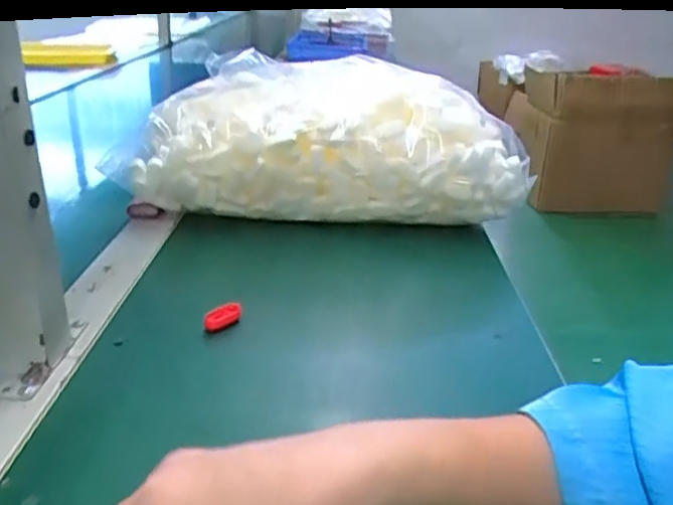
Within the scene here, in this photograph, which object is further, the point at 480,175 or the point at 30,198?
the point at 480,175

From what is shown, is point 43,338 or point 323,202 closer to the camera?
point 43,338

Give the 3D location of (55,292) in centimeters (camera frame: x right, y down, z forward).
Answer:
(-19.5, 2.8, 44.0)

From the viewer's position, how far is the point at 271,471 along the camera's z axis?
9.59 inches

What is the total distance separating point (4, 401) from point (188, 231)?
11.94 inches

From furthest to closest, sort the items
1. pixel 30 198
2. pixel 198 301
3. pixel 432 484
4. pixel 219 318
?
pixel 198 301 → pixel 219 318 → pixel 30 198 → pixel 432 484

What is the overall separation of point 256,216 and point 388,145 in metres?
0.16

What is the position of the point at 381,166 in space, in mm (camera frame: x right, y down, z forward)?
(48, -91, 668)

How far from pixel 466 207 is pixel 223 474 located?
1.627 feet

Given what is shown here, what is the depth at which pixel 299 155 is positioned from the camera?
64.8 cm

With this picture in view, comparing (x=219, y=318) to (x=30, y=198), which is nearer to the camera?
(x=30, y=198)

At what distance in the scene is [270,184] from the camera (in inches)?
26.18

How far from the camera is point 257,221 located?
0.69m

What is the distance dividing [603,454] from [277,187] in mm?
457

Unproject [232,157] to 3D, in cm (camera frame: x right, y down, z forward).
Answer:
(-10.5, -9.6, 64.0)

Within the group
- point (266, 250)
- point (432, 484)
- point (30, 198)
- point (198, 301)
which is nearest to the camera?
point (432, 484)

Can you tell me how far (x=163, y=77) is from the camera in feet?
7.57

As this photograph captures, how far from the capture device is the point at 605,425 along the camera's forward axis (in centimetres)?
28.9

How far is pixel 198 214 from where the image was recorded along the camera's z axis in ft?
2.26

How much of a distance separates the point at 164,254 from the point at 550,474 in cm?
45.4

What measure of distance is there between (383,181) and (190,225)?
0.21 m

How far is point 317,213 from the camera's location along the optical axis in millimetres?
693

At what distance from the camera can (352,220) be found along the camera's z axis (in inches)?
27.45
